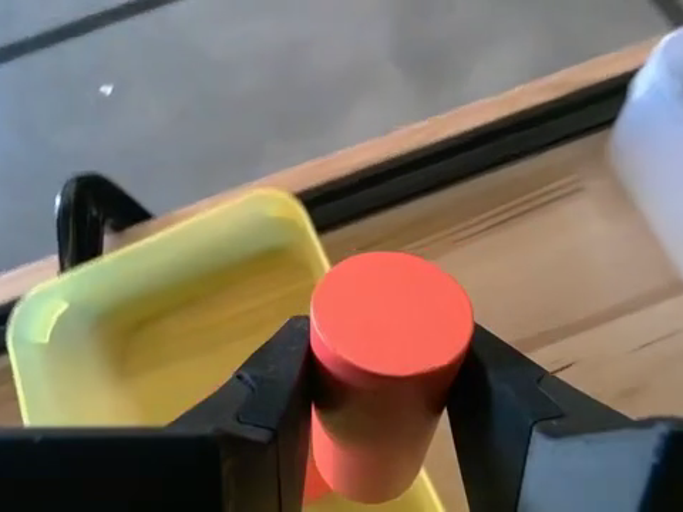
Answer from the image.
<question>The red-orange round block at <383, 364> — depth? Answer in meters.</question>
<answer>Its depth is about 0.079 m.</answer>
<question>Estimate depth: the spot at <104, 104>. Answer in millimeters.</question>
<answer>The depth is 1339 mm.</answer>
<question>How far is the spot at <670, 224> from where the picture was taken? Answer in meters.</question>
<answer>About 0.222 m from the camera.</answer>
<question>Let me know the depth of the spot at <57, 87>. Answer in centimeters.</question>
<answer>Around 137.7 cm.</answer>
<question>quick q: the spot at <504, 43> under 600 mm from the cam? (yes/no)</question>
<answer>no</answer>
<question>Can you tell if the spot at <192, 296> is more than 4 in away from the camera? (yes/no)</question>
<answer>yes</answer>
